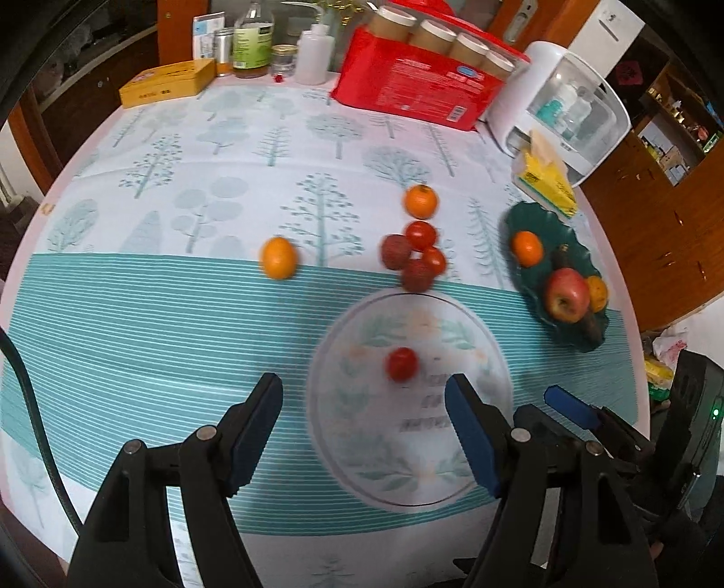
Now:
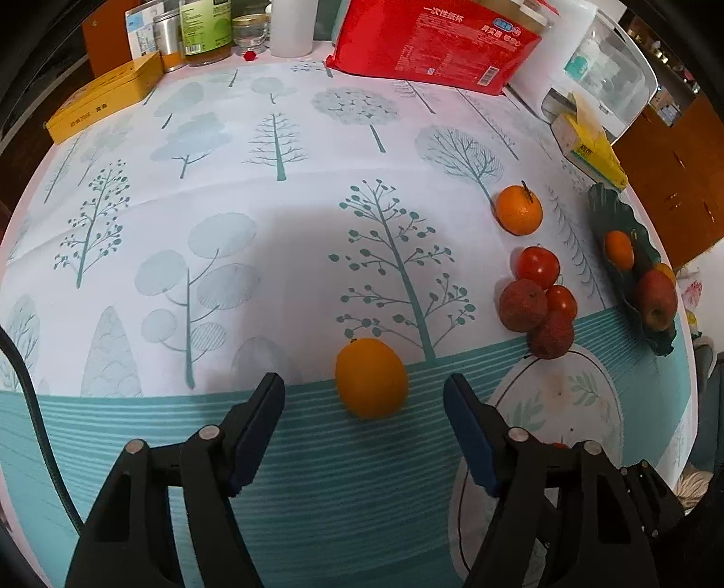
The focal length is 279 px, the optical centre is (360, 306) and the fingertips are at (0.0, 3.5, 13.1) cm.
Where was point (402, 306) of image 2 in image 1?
[313, 237]
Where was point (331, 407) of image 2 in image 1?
[256, 274]
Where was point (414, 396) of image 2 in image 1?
[303, 282]
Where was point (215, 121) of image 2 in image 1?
[242, 123]
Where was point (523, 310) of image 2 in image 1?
[389, 250]
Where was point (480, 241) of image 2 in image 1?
[383, 215]
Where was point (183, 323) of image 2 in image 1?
[195, 223]
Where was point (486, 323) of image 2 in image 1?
[369, 259]
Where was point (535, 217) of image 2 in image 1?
[430, 205]
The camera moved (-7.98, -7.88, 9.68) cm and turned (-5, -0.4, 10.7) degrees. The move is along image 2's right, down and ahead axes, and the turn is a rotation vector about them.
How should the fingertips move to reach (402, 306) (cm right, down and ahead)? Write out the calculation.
In image 1: (313, 237)
Lens distortion: small
Corrected for the turn = (313, 237) rotated by (5, 0.4, -10.7) degrees = (299, 221)
Shift in x = 299 - 402 = -103 px
Pixels from centre = 299 - 360 = -61 px
Depth = (focal length * move right - pixels from centre * move ahead) / shift = (279 * (-7.98) - (-61) * 9.68) / (-103) = (-2226.42 - (-590.48)) / (-103) = -1635.94 / (-103) = 15.9 cm
Right of the camera = (x - centre x) * depth / focal length = (402 - 360) * 15.9 / 279 = 2.4 cm
Down from the camera = (y - centre y) * depth / focal length = (306 - 306) * 15.9 / 279 = 0.0 cm
From the fingertips = (right, down, depth) - fingertips = (2.4, 0.0, 15.9) - (0.0, 3.5, 13.1) = (2.4, -3.5, 2.8) cm
If I closed now, would that point be between the fingertips? no
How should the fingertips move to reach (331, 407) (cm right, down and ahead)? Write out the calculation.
In image 1: (256, 274)
Lens distortion: small
Corrected for the turn = (256, 274) rotated by (5, 0.4, -10.7) degrees = (251, 269)
Shift in y = 269 - 407 = -138 px
Pixels from centre = 269 - 306 = -37 px
Depth = (focal length * move down - pixels from centre * move ahead) / shift = (279 * (-7.88) - (-37) * 9.68) / (-138) = (-2198.52 - (-358.16)) / (-138) = -1840.36 / (-138) = 13.3 cm
Right of the camera ≈ -1.4 cm
Down from the camera ≈ 5.0 cm
From the fingertips = (right, down, depth) - fingertips = (-1.4, 5.0, 13.3) - (0.0, 3.5, 13.1) = (-1.4, 1.5, 0.2) cm
If I closed now, would that point be between the fingertips? maybe
